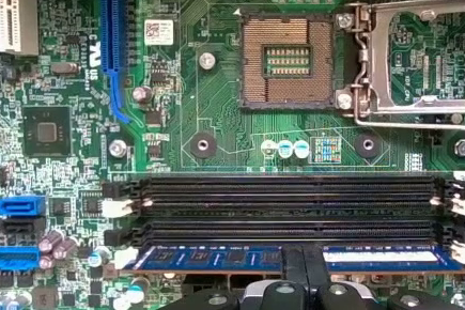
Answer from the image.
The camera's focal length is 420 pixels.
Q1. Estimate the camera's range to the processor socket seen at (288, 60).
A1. 19.0 centimetres.

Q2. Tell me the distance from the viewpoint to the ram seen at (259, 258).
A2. 18.1 centimetres.

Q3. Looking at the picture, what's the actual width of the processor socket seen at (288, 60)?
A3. 4.0 centimetres.

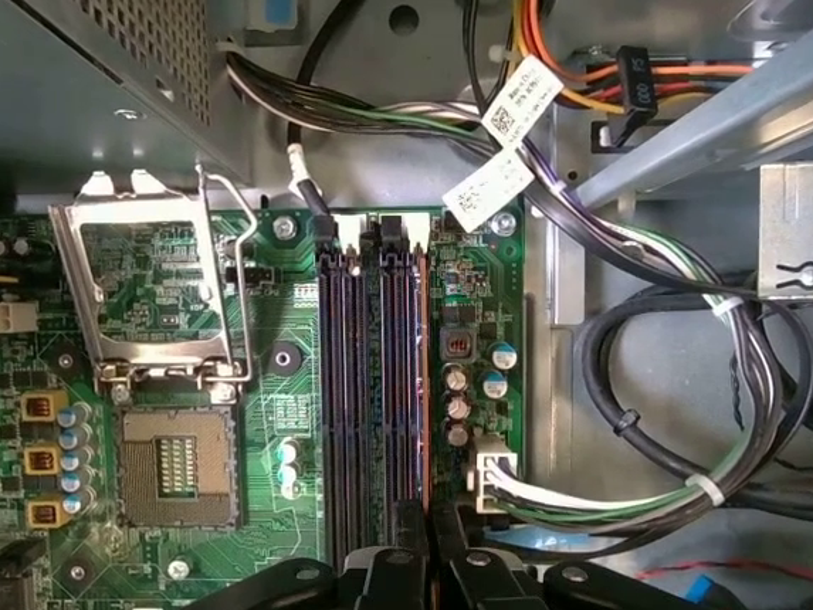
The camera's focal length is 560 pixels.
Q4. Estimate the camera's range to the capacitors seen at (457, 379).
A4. 17.7 centimetres.

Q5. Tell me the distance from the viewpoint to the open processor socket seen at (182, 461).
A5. 19.2 centimetres.

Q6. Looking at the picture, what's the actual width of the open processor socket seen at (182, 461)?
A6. 4.0 centimetres.

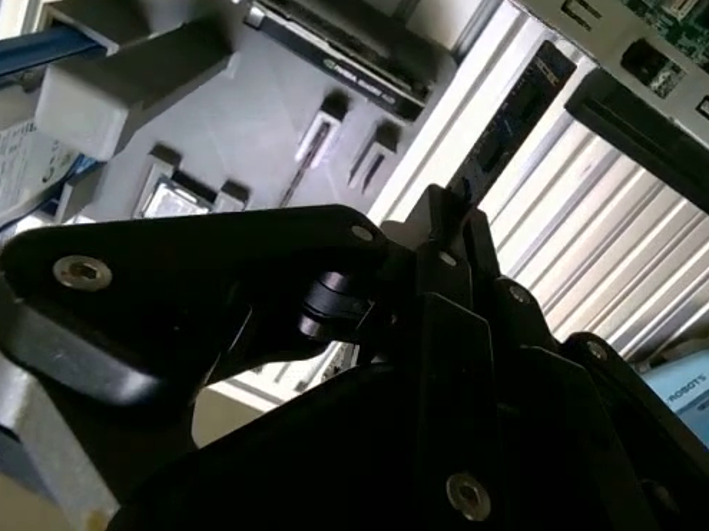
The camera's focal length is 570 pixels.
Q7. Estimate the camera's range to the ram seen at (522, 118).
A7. 14.2 centimetres.

